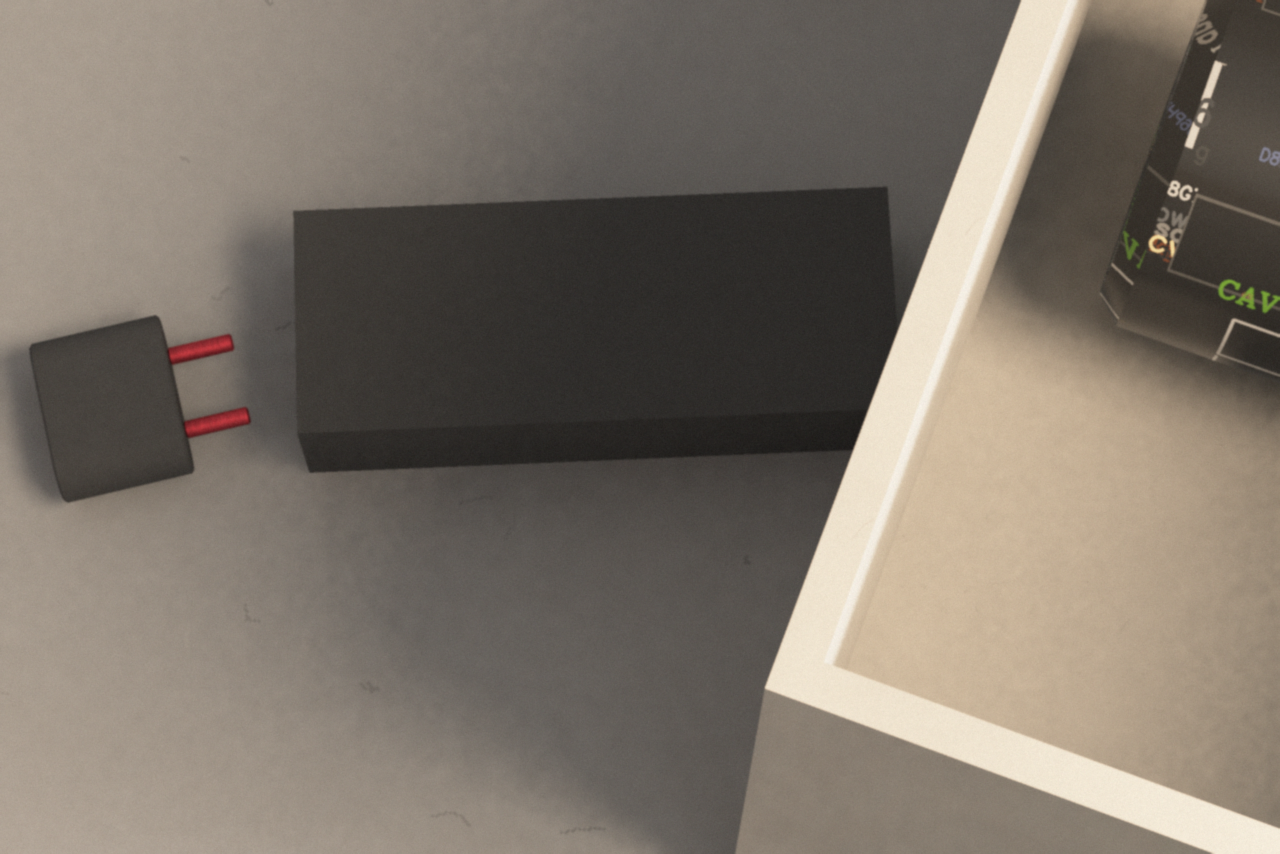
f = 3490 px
### Camera-to-plug at (120,406) range, in centimeters? Round it.
Estimated at 83cm.

### The plug at (120,406) is how far from the block at (590,328), in centimeters? Round it.
It's about 11cm.

### How far is the block at (590,328) from where the picture was taken, in centimeters? Round it.
Estimated at 82cm.

### What's the distance to the spot at (905,293) from the camera position, in centimeters? Round it.
Around 86cm.

### At what distance from the camera does the spot at (162,75) appear, in centimeters? Round it.
87cm, roughly.

### Report the depth value at the spot at (1191,649). Report lengths in centimeters. Round it.
I'd estimate 83cm.

### What's the depth to the spot at (956,406), in centimeters? Round it.
Approximately 84cm.

